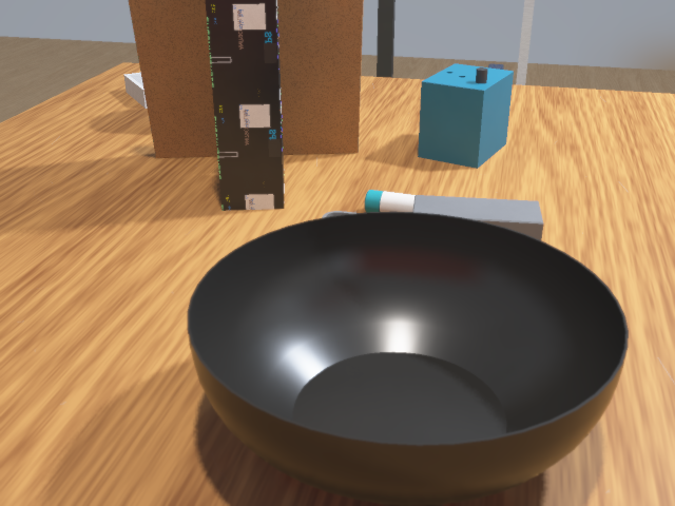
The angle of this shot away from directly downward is 63 degrees.
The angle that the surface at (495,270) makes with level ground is 72 degrees.
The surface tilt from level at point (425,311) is 40 degrees.
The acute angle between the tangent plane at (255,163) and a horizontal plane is 90 degrees.
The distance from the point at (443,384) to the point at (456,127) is 30.8 centimeters.
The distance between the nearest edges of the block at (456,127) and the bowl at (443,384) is 23.6 centimeters.
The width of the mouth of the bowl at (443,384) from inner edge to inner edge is 17.5 centimeters.
